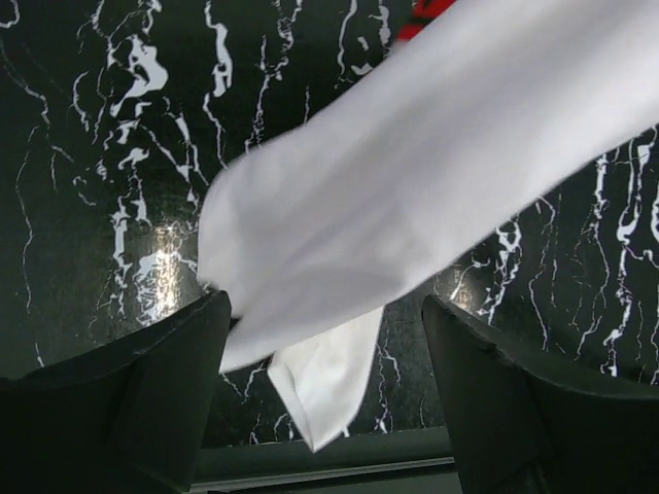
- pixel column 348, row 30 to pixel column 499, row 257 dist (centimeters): 22.9
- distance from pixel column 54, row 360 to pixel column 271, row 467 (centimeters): 18.8
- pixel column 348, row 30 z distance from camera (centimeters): 31.2
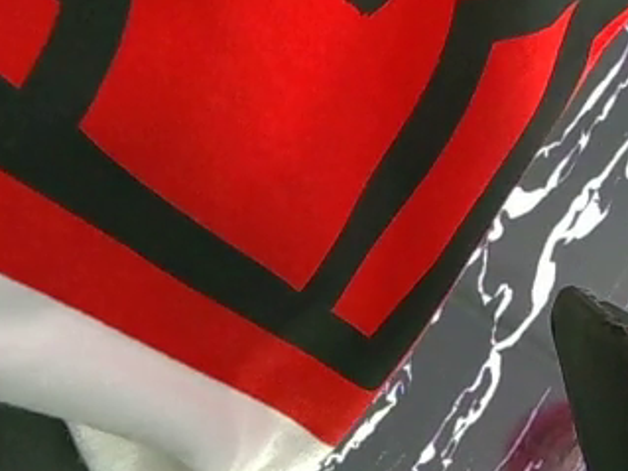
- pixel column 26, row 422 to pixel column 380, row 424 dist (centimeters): 14.6
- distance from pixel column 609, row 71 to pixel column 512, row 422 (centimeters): 13.4
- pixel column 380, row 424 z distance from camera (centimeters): 23.2
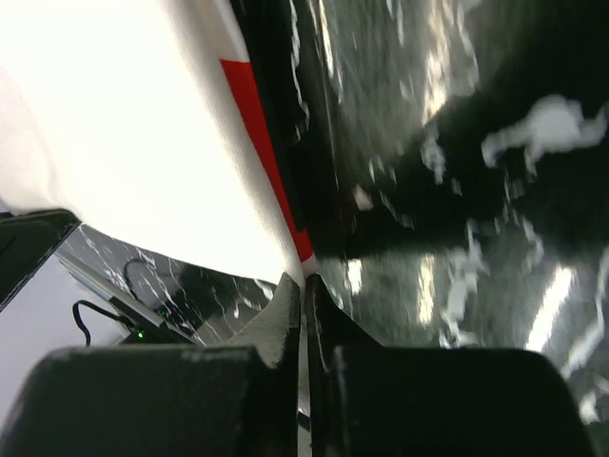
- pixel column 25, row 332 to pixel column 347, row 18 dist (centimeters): 82.4
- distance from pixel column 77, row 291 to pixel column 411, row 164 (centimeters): 80.7
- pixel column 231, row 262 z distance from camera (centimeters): 18.0
